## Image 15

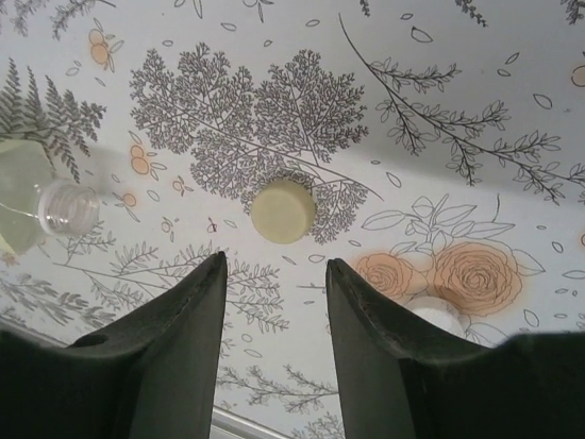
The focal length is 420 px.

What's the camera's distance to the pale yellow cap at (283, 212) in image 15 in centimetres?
19.8
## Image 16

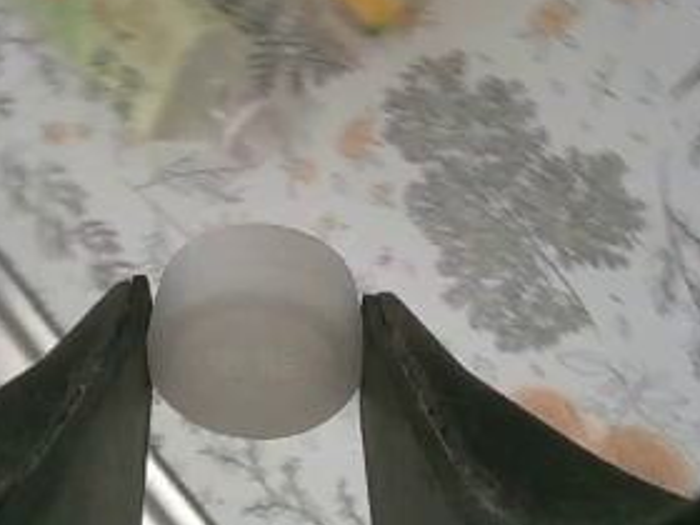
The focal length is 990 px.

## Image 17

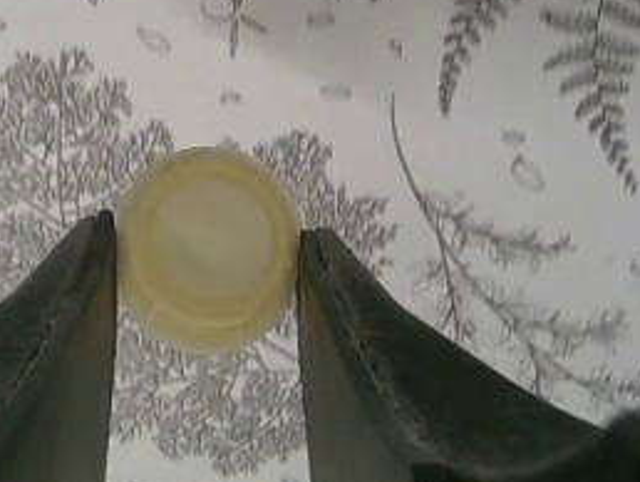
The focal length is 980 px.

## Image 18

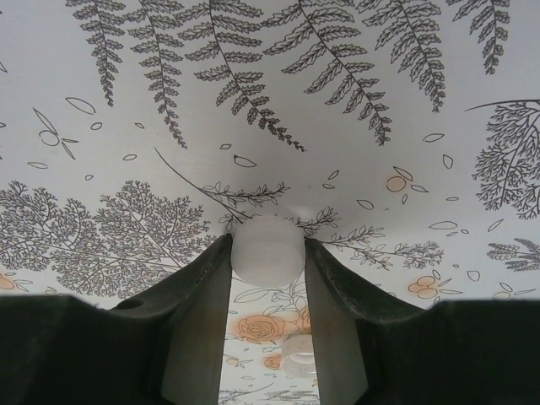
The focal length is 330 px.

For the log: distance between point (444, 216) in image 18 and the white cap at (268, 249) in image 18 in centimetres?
7.4
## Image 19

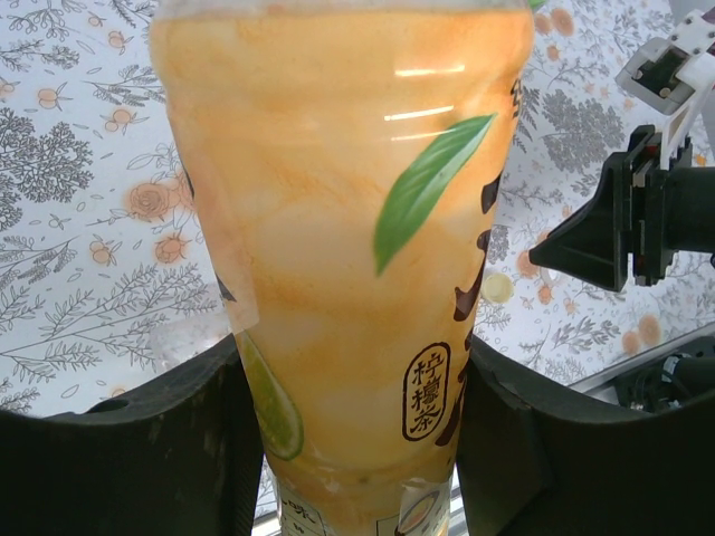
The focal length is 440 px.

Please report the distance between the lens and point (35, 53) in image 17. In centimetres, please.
19.2
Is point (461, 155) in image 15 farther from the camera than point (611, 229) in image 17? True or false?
False
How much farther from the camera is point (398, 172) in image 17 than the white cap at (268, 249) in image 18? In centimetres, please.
7.2
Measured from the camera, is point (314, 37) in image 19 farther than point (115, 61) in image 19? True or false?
False
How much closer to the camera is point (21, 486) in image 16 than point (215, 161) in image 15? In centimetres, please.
13.8
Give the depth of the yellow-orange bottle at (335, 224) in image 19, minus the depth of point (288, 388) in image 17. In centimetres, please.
-16.7
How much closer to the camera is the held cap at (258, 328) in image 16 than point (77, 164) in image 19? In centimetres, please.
17.4
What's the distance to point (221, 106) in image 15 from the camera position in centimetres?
19.8
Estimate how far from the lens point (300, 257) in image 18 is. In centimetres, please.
13.9
